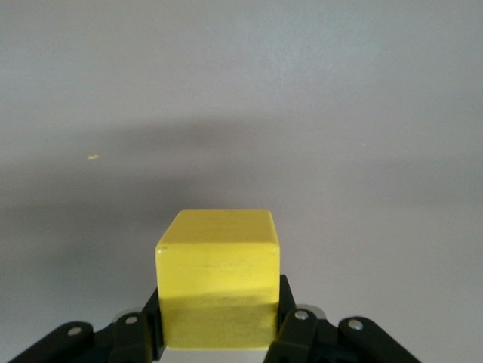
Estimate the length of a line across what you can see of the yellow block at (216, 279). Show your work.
Physical size ≈ 4.9 cm
Edges: (157, 279), (278, 279)
Size in the image = 278 - 157 = 121 px
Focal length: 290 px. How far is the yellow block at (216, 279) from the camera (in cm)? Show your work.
Depth = focal length * physical size / size in the image = 290 * 4.9 / 121 = 11.7 cm
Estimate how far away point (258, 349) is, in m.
0.12
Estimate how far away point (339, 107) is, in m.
0.31
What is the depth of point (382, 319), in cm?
39.6
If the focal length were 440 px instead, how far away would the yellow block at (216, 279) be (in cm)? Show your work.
Depth = focal length * physical size / size in the image = 440 * 4.9 / 121 = 17.8 cm
